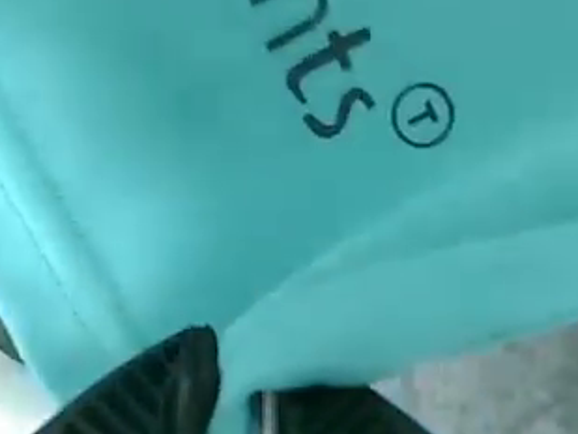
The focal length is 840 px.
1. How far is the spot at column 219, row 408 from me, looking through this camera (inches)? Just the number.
4.8
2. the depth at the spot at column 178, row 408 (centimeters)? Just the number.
11.4
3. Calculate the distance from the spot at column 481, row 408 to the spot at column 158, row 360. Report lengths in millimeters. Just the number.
100
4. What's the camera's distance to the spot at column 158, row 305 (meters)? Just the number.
0.146
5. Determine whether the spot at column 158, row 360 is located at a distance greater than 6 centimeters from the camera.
Yes.
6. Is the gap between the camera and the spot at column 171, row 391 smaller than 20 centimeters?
Yes.
